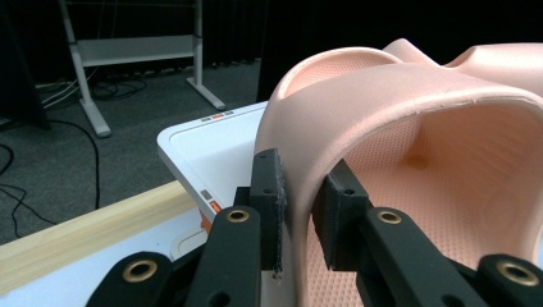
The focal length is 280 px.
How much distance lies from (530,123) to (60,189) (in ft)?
4.998

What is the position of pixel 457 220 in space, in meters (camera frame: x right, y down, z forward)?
(0.105, 0.038, 0.155)

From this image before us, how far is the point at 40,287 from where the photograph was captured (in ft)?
0.937

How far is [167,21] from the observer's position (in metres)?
1.868

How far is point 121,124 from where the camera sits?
164.5 cm

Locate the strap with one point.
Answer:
(386,128)

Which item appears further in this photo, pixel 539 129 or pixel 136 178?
pixel 136 178

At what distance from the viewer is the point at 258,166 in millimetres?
92

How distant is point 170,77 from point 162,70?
11.0 cm

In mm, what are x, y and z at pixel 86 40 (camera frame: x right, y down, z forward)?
(-1041, -640, 1551)

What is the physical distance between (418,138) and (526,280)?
0.412ft

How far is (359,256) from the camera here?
7.5cm

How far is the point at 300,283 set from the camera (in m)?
0.089

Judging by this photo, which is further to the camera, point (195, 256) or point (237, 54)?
point (237, 54)

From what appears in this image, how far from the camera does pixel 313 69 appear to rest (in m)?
0.177

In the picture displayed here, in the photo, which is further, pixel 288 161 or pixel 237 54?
pixel 237 54

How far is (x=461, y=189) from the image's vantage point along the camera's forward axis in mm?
163

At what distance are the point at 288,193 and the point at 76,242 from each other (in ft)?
1.214
